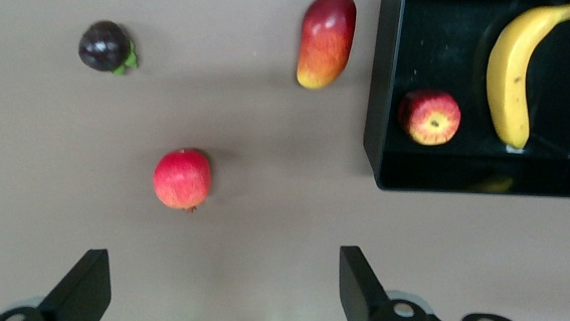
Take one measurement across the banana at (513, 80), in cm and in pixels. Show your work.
Physical size ≈ 16.2 cm
Edges: (496, 131), (539, 7)
Size in pixels = √((539 - 496)² + (131 - 7)²) = 131 px
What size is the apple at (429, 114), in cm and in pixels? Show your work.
Physical size ≈ 6.8 cm
Edges: (429, 90), (429, 145)
Size in pixels = 145 - 90 = 55 px
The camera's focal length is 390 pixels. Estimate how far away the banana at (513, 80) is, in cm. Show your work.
Distance = focal length · physical size / size in pixels = 390 · 16.2 / 131 = 48.2 cm
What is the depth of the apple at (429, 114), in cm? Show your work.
Distance = focal length · physical size / size in pixels = 390 · 6.8 / 55 = 48.2 cm
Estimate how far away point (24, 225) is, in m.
0.597
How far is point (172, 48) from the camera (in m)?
0.511
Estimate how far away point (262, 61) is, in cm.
51.5
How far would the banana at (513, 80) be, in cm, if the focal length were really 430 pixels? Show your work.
Distance = focal length · physical size / size in pixels = 430 · 16.2 / 131 = 53.2 cm
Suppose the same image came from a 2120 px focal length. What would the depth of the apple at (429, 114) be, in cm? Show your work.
Distance = focal length · physical size / size in pixels = 2120 · 6.8 / 55 = 262.1 cm
